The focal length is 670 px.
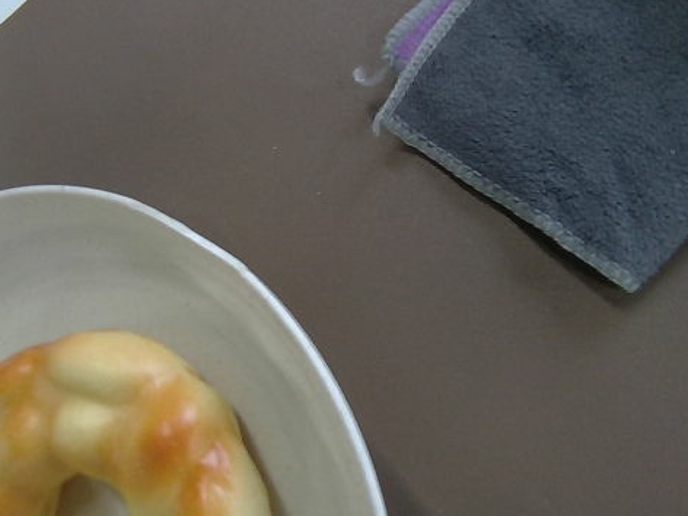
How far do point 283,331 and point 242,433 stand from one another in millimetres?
34

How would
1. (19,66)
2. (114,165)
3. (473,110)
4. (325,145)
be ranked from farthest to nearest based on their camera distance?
(19,66), (114,165), (325,145), (473,110)

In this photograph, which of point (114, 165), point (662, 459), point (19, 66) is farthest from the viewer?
point (19, 66)

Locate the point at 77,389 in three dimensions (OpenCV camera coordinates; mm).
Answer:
(-71, 35, 181)

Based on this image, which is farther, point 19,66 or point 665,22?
point 19,66

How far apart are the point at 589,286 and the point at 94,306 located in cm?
16.4

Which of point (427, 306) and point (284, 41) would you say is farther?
point (284, 41)

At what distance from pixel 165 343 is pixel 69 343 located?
1.02 inches

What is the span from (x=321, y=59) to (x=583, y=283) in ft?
0.44

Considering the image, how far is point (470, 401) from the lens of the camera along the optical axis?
0.24 meters

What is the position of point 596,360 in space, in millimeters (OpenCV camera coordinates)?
(86, 35, 233)

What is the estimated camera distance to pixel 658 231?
22.3 centimetres

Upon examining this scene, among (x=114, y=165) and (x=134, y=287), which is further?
(x=114, y=165)

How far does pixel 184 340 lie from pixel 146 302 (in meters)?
0.02

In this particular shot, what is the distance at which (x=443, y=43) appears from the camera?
250 mm

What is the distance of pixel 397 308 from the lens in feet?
0.83

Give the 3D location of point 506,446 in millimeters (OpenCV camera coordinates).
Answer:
(56, 65, 237)

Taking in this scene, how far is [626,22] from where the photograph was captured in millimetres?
237

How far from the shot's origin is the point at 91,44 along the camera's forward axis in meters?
0.30

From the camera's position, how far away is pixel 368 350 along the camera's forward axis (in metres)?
0.25

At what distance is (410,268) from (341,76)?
83mm

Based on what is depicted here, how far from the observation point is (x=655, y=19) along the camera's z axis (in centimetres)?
23.4

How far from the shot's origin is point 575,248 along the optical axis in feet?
0.76
